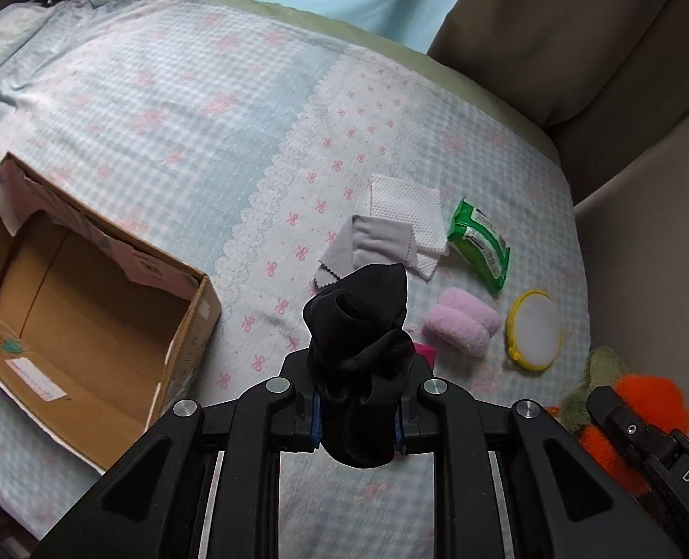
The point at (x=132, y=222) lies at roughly 28 cm from the camera.
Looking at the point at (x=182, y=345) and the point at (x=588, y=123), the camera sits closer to the point at (x=182, y=345).
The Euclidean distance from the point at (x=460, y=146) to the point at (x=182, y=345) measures 47 cm.
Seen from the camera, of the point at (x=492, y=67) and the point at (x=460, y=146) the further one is the point at (x=492, y=67).
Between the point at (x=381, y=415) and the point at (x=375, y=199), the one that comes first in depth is the point at (x=381, y=415).
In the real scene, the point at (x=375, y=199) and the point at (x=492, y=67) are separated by 49 cm, point to point.
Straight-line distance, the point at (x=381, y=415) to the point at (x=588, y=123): 80 cm.
